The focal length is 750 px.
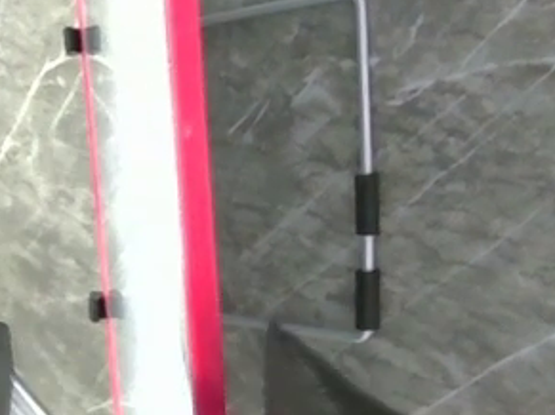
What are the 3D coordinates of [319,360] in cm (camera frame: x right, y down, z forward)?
(0.6, 2.5, 12.2)

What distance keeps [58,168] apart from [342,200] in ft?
0.673

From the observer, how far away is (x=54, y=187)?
1.521ft

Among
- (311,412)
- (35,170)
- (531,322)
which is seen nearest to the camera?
(311,412)

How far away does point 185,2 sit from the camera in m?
0.133

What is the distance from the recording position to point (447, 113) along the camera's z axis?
309 mm

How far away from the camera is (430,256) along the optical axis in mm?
320

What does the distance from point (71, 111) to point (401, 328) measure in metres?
0.238

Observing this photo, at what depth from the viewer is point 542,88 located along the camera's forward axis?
11.34 inches

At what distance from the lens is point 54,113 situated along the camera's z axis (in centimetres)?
45.4

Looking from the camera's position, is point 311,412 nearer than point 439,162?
Yes

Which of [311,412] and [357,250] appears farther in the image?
[357,250]

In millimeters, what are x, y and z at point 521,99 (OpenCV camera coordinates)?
(88, -39, 292)

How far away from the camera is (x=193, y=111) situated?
0.135 metres

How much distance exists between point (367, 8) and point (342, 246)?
0.335 ft

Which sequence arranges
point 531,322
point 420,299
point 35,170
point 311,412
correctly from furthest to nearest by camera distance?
point 35,170
point 420,299
point 531,322
point 311,412

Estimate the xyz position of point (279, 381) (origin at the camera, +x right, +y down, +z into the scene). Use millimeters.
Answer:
(0, 30, 128)

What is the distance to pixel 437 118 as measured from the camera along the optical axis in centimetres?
31.2

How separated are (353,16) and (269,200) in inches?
3.64

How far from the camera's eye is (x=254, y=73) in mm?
362

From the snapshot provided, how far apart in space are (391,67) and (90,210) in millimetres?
209

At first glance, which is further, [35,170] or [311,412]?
[35,170]

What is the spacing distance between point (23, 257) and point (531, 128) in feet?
1.114
